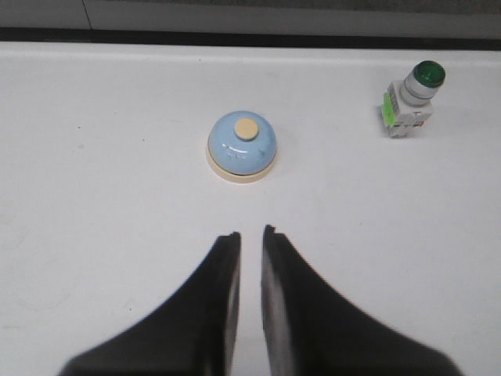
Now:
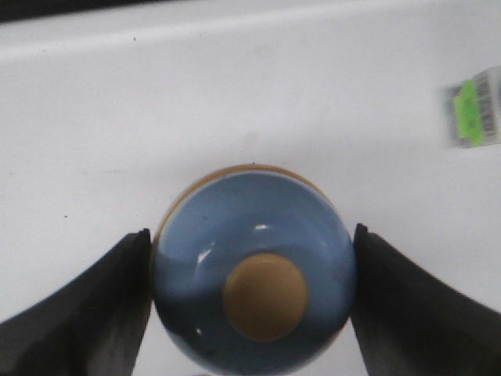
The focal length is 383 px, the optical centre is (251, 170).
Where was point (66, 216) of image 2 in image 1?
[143, 143]
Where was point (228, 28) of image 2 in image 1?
[253, 61]
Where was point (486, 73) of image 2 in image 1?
[392, 83]
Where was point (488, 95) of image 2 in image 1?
[394, 94]
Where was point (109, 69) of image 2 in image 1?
[183, 72]
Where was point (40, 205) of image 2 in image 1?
[130, 134]
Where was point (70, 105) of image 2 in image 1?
[157, 86]
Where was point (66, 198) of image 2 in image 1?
[146, 133]
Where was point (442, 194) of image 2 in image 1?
[376, 162]
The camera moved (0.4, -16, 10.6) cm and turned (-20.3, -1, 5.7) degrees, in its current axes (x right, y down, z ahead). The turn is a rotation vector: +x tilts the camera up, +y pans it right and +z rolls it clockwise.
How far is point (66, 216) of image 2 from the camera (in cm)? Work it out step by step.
In image 1: (143, 143)
Lens distortion: small
Corrected for the turn = (143, 143) rotated by (20.3, 1, -5.7) degrees = (132, 10)
Shift in y = 10 - 216 = -206 px
Pixels from centre = 10 - 170 = -160 px
Depth = (focal length * move down - pixels from centre * move ahead) / shift = (383 * (-16) - (-160) * 10.6) / (-206) = (-6128 - (-1696)) / (-206) = -4432 / (-206) = 21.5 cm
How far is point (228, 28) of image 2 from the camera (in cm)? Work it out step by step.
In image 1: (253, 61)
Lens distortion: small
Corrected for the turn = (253, 61) rotated by (20.3, 1, -5.7) degrees = (240, -110)
Shift in y = -110 - 28 = -138 px
Pixels from centre = -110 - 170 = -280 px
Depth = (focal length * move down - pixels from centre * move ahead) / shift = (383 * (-16) - (-280) * 10.6) / (-138) = (-6128 - (-2968)) / (-138) = -3160 / (-138) = 22.9 cm
